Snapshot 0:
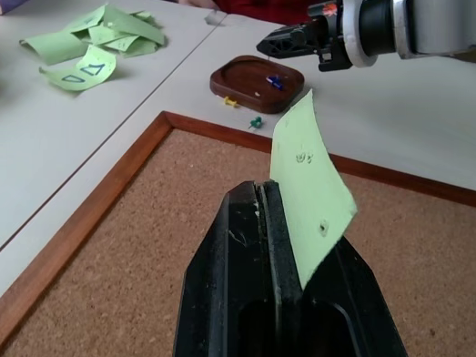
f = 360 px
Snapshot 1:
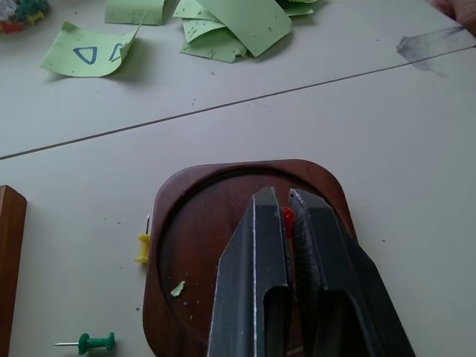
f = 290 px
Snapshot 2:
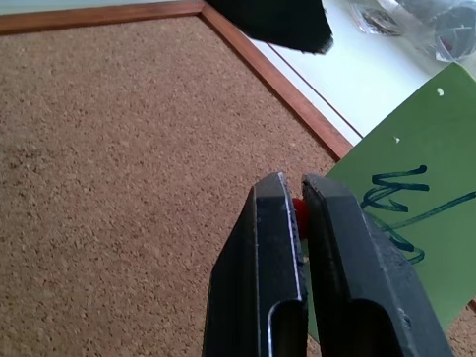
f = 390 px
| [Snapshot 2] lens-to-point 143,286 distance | 155 millimeters |
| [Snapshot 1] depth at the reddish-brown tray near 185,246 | 134 millimeters |
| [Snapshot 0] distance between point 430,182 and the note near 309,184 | 271 millimeters |
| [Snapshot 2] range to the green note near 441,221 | 104 millimeters |
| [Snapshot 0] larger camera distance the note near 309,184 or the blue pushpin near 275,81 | the blue pushpin |
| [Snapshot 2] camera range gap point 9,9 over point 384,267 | 179 millimeters |
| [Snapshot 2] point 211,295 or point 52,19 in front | point 211,295 |
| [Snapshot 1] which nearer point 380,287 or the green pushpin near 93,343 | point 380,287 |
